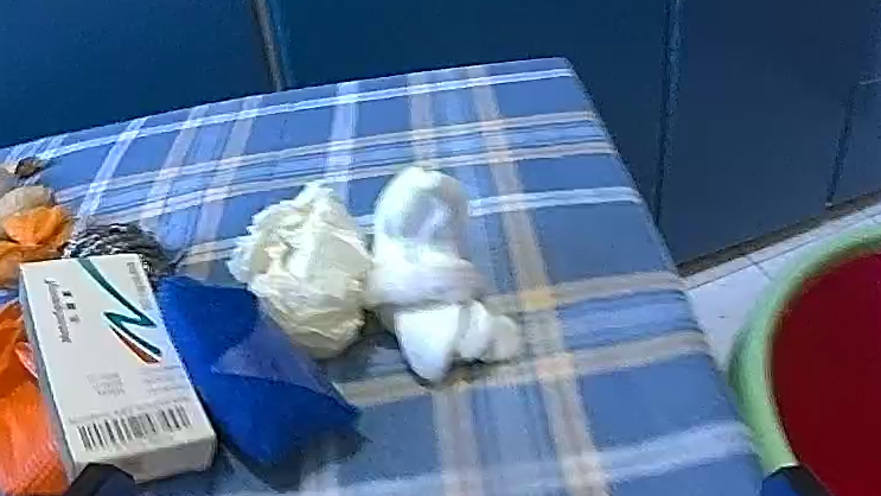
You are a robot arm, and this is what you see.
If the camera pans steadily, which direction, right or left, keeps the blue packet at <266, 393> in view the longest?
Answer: Left.
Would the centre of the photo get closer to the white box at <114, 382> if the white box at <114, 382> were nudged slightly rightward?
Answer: Yes.
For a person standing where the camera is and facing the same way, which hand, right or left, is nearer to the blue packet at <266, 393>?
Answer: Left.
